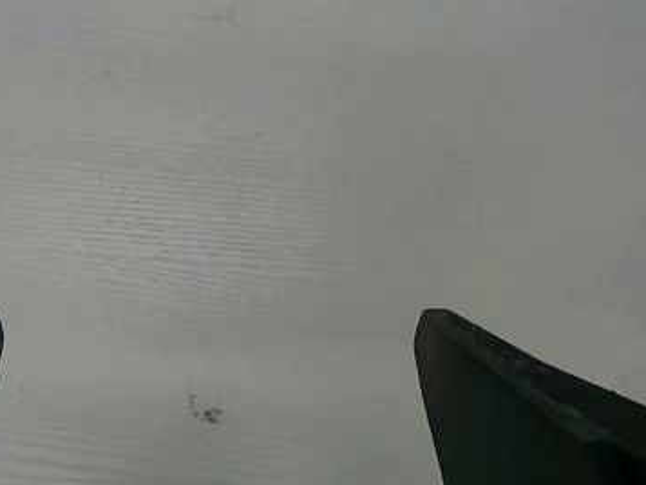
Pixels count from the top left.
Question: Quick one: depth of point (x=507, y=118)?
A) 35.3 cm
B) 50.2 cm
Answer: A) 35.3 cm

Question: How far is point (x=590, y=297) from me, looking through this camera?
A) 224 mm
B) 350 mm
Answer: B) 350 mm

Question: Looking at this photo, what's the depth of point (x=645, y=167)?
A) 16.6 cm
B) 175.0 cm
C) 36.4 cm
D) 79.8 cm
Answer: C) 36.4 cm

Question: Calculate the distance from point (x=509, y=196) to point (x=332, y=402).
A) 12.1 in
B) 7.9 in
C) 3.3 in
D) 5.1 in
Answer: D) 5.1 in

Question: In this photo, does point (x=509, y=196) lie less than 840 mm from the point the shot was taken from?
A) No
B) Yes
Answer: B) Yes

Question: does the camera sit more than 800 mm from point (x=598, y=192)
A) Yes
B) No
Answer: B) No

